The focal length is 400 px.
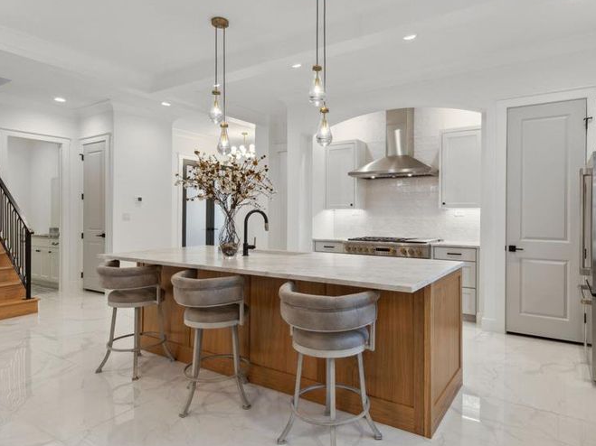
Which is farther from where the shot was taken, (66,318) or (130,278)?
(66,318)

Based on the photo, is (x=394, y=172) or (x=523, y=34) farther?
(x=394, y=172)

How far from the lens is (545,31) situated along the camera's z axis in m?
3.29

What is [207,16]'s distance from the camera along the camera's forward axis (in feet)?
11.3

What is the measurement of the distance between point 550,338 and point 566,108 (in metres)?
2.16

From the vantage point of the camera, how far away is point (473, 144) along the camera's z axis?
14.4 feet

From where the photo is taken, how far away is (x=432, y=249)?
4.41 metres

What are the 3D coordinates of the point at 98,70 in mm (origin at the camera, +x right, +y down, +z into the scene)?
(-2160, -1665, 4584)

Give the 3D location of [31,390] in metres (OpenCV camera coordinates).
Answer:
(-1.78, 1.13, 2.88)

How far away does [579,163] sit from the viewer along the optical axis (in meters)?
3.45

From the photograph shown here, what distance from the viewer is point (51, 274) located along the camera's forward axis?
701cm

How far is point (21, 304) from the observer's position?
4.96m

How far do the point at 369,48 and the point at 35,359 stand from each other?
12.9 feet

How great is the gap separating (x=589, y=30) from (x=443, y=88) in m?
1.38

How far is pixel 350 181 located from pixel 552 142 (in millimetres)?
2459

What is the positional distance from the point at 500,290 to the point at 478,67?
7.49 ft

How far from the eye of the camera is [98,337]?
4.07 meters

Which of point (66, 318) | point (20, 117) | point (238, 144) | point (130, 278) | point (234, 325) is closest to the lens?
point (234, 325)

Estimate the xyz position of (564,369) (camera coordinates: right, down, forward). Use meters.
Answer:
(2.07, 1.14, 2.96)

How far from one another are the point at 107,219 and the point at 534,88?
221 inches

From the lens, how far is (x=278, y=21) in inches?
136

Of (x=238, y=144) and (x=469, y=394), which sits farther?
(x=238, y=144)

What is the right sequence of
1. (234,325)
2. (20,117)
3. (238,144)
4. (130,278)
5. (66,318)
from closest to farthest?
(234,325) → (130,278) → (66,318) → (20,117) → (238,144)
